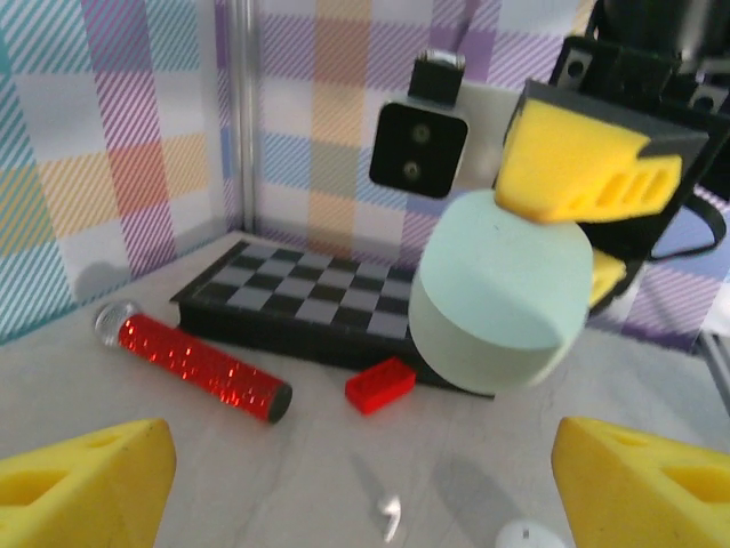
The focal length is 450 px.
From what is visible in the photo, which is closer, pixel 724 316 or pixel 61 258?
pixel 61 258

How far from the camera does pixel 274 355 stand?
1.589 feet

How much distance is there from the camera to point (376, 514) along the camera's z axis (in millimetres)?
329

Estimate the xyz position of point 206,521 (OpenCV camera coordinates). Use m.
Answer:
(-0.112, 0.175, 0.313)

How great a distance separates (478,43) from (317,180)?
1.061 ft

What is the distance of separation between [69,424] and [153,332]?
0.103m

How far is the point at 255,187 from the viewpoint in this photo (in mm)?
804

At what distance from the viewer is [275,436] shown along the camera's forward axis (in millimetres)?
386

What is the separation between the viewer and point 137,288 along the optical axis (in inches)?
23.00

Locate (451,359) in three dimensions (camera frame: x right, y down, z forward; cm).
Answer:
(2.0, 1.9, 10.2)

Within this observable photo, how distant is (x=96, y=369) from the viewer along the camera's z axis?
1.440 feet

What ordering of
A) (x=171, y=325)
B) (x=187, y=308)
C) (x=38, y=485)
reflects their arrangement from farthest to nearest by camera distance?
(x=171, y=325)
(x=187, y=308)
(x=38, y=485)

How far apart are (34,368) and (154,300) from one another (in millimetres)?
152

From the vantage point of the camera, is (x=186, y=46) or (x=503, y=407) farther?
(x=186, y=46)

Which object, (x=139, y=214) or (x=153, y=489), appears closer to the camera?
(x=153, y=489)

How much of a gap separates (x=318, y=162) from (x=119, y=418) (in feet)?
1.637

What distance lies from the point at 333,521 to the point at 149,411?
0.194 m

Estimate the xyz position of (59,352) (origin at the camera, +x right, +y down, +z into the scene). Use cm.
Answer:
(-31.7, 8.1, 45.7)

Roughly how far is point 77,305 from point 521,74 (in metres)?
0.643

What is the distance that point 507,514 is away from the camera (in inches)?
13.37

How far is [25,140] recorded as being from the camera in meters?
0.456

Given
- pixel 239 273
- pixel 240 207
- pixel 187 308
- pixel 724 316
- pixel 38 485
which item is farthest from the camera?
pixel 240 207

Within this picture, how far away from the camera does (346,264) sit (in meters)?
0.604
